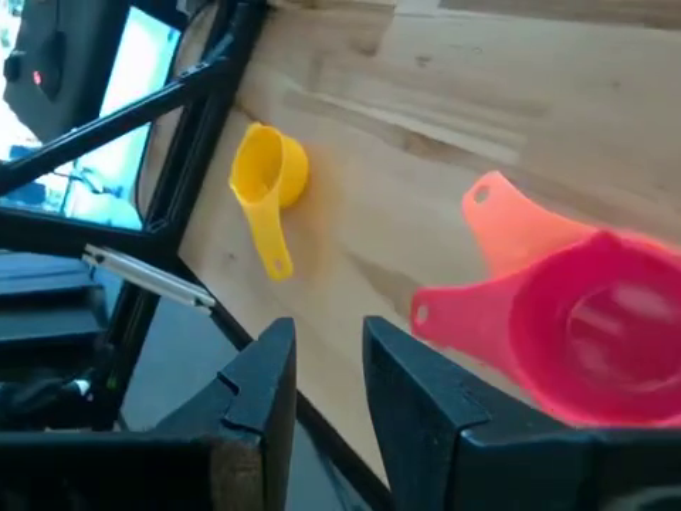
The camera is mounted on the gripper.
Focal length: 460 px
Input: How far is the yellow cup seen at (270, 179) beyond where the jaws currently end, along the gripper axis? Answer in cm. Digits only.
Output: 33.2
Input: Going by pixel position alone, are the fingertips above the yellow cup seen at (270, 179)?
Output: no
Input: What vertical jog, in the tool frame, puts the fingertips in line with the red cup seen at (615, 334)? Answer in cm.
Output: down: 5.4
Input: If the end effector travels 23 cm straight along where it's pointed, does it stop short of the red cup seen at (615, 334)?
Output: no
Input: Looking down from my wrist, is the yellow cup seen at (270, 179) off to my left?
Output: yes
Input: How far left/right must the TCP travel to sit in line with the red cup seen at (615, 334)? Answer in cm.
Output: right: 14.4
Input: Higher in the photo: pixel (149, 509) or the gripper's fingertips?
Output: the gripper's fingertips
